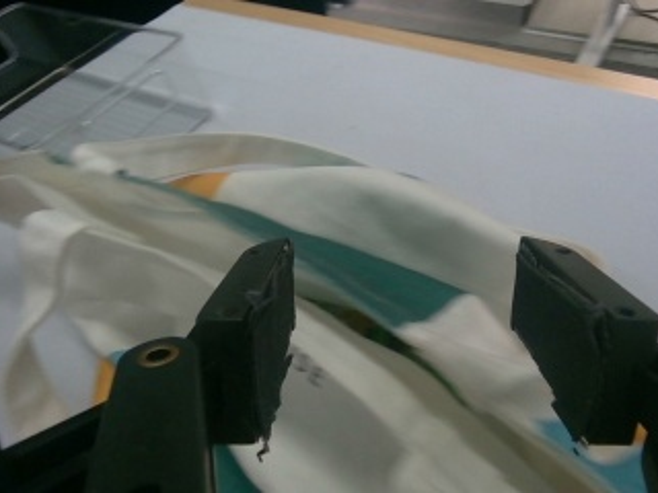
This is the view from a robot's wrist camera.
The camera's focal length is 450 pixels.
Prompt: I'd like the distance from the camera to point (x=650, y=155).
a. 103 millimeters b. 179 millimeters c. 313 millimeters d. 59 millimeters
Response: c

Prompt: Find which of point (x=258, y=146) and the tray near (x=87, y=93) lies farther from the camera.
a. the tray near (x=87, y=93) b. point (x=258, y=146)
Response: a

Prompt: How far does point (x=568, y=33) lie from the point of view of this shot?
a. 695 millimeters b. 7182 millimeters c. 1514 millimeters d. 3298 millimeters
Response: c

